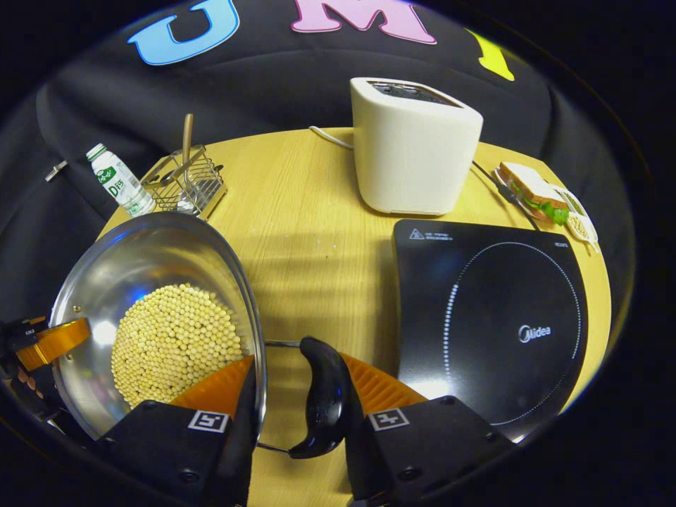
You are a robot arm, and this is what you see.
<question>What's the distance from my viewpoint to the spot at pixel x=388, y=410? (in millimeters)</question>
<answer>About 66 millimeters.</answer>
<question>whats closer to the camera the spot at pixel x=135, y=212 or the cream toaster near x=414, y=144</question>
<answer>The cream toaster near x=414, y=144.</answer>
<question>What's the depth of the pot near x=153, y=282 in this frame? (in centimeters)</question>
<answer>About 17.7 centimeters.</answer>
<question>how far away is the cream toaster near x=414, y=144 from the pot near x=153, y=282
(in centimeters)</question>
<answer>About 30.4 centimeters.</answer>
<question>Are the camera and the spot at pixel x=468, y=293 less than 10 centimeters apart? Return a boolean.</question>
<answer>False</answer>
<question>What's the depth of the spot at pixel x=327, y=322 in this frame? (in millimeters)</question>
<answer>About 211 millimeters.</answer>
